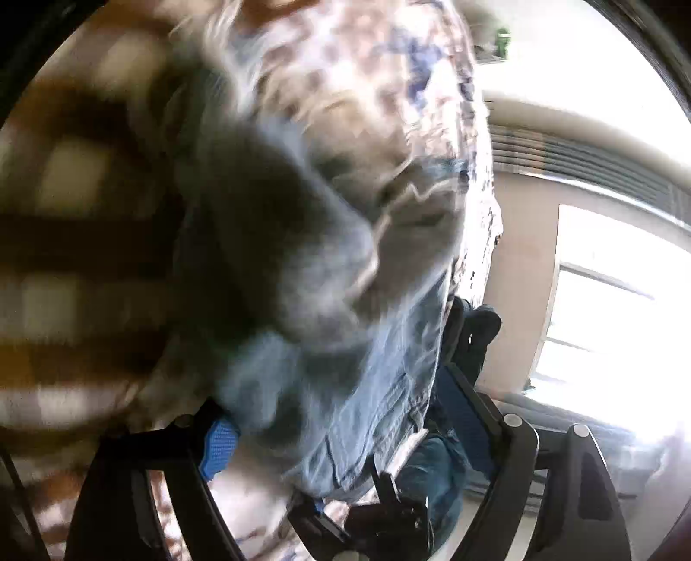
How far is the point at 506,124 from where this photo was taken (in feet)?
5.099

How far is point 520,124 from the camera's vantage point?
4.814ft

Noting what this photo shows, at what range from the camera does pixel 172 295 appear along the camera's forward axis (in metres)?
0.087

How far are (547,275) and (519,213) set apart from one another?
1.666 feet

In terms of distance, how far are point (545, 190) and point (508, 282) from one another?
829mm

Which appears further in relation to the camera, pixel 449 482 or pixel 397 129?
pixel 449 482

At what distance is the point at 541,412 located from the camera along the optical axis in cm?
133.1

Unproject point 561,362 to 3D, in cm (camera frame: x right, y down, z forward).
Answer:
(164.5, 53.8, 149.9)

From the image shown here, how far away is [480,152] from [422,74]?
1.578ft

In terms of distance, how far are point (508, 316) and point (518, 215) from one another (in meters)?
0.754

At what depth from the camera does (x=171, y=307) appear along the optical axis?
0.088 metres

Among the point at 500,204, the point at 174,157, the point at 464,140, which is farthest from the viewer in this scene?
the point at 500,204

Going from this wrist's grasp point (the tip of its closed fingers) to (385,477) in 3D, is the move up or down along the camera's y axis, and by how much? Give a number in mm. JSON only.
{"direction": "down", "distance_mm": 205}

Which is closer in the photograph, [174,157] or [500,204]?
[174,157]

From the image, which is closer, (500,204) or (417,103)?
(417,103)

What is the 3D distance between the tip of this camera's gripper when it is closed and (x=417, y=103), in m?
0.253

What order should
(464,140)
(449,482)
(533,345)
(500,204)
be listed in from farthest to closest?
(500,204) > (533,345) > (449,482) > (464,140)

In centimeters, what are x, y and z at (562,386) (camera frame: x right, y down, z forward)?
(166.4, 72.4, 145.4)

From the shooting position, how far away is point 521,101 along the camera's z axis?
1.221m

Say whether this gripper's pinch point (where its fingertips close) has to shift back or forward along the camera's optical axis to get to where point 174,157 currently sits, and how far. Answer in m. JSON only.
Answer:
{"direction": "back", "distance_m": 0.062}

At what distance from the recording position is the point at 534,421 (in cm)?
134.2

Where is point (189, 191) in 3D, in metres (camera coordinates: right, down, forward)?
(-0.055, -0.035, 0.076)

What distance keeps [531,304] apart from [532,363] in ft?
1.507

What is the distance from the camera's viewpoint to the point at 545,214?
4.961ft

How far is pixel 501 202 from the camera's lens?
169.4 centimetres

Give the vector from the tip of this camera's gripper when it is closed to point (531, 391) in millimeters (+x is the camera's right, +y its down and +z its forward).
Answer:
(1349, 687, 1376)

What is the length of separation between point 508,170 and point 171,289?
217.8 centimetres
